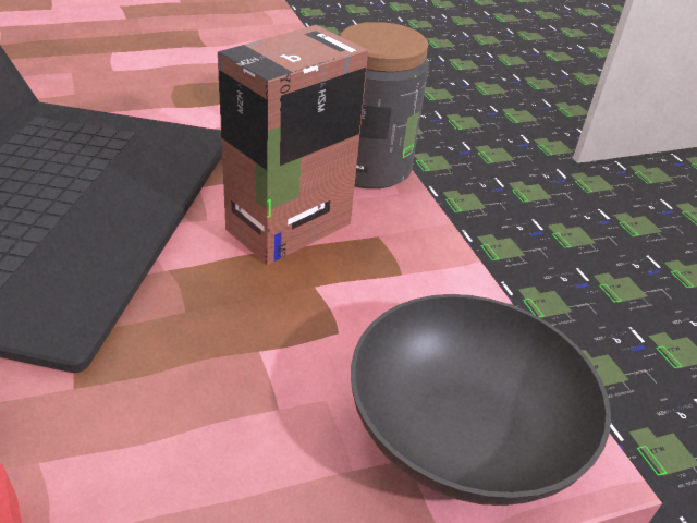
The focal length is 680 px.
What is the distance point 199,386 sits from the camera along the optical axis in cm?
45.6

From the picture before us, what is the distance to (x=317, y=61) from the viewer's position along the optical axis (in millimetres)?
483

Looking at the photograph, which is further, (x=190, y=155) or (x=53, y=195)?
(x=190, y=155)

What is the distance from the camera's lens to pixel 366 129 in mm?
609

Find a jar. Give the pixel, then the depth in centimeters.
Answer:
(389, 101), 59.1 centimeters

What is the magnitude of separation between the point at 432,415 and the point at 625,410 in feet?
4.111

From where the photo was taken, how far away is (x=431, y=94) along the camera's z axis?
106.24 inches

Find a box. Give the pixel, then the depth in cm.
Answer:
(290, 137), 49.6 cm

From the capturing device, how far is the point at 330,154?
538mm

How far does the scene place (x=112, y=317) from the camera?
0.483m

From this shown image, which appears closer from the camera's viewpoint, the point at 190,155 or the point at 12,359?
the point at 12,359

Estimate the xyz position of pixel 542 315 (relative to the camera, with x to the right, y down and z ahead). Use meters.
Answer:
(0.497, 0.138, 1.762)

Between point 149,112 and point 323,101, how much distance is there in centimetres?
31.6

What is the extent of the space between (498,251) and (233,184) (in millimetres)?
1501

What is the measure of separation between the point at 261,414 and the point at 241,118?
0.215 m

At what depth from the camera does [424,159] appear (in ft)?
7.580

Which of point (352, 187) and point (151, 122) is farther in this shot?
point (151, 122)

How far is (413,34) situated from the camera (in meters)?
0.609

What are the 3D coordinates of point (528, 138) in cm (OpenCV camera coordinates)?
(64.8, -44.2, 247.4)
